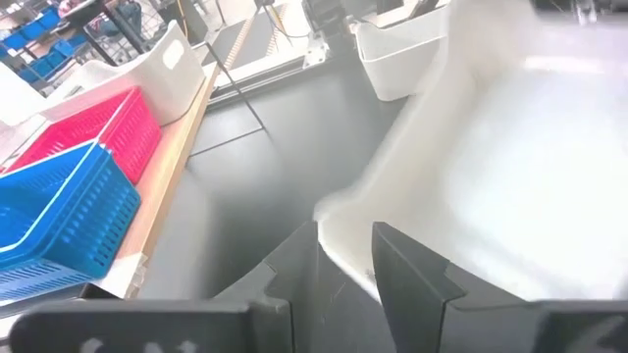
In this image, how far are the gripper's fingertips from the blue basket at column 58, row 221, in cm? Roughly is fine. 24
